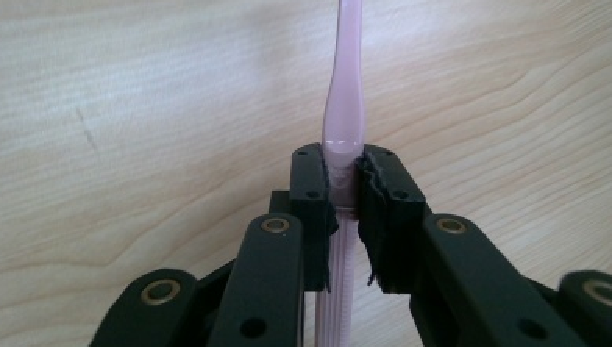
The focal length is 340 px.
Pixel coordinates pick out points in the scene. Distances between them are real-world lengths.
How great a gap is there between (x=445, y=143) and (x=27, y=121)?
180 mm

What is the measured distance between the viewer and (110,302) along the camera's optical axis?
5.54 inches

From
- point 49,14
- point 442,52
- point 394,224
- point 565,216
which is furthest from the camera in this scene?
point 565,216

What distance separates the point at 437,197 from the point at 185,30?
139 millimetres

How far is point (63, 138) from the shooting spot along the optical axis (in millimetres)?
133

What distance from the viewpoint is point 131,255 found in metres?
0.141

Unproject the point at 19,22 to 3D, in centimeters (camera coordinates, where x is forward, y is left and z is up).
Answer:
(12.7, 10.8, 5.7)

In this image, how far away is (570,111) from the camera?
0.589 feet

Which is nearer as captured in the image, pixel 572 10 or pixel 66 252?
pixel 66 252

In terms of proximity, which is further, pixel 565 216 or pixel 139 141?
pixel 565 216

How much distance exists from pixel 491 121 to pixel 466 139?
0.017 metres

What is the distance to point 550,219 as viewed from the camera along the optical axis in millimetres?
182

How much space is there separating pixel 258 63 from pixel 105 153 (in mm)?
73

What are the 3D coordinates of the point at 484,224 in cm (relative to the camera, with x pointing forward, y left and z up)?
(17.4, -9.2, -2.6)

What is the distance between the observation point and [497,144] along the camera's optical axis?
0.172 meters

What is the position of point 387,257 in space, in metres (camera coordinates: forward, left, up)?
(0.081, -0.020, -0.020)

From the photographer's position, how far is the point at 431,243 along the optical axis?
0.070m

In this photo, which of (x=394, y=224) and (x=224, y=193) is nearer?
(x=394, y=224)

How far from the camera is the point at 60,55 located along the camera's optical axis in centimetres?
13.0

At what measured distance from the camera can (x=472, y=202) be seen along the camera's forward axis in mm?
172

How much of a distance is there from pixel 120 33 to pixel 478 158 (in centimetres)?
17.2

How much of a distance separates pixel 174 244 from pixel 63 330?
55 millimetres

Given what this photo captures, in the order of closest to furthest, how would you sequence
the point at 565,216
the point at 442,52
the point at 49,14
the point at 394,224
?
the point at 394,224 < the point at 49,14 < the point at 442,52 < the point at 565,216
